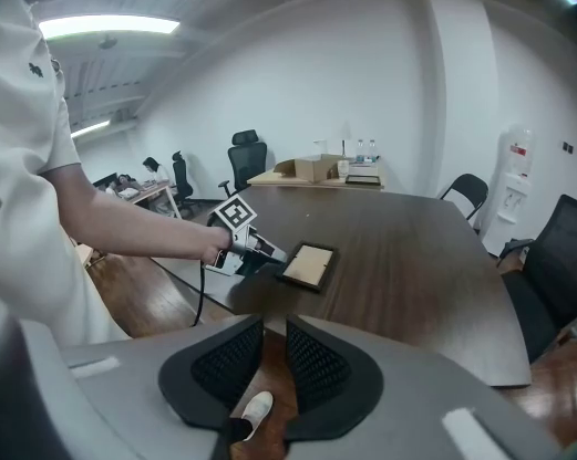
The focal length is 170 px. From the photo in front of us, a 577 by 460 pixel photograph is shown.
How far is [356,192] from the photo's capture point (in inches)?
29.36

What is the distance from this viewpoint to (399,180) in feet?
4.823

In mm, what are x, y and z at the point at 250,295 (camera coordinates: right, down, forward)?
(-77, 136, 325)

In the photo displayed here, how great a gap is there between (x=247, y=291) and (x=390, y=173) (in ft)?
5.612

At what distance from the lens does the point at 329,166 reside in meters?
0.961

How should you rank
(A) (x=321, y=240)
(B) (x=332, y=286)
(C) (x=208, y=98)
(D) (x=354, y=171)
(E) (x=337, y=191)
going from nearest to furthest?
1. (B) (x=332, y=286)
2. (A) (x=321, y=240)
3. (E) (x=337, y=191)
4. (D) (x=354, y=171)
5. (C) (x=208, y=98)

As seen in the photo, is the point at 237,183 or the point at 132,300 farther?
the point at 237,183

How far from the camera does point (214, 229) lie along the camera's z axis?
0.307 metres

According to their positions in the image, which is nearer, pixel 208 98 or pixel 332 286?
pixel 332 286

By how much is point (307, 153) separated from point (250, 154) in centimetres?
61.6

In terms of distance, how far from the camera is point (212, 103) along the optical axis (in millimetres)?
1758

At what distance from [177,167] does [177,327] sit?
2.342 m

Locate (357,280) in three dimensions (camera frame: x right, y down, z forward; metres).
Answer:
(0.145, 0.104, 0.333)

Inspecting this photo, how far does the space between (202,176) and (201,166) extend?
16.8cm

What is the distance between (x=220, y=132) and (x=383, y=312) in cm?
243.6

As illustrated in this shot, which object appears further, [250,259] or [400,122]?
[400,122]

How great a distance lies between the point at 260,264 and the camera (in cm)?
37.6

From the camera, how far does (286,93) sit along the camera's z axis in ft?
4.750

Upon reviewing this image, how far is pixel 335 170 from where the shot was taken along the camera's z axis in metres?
0.989

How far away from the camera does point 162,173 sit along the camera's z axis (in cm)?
193.2

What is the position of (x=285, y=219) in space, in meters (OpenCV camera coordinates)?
(-0.012, -0.038, 0.605)

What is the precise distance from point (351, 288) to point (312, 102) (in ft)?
5.706

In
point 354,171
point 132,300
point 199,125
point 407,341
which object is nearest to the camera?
point 407,341
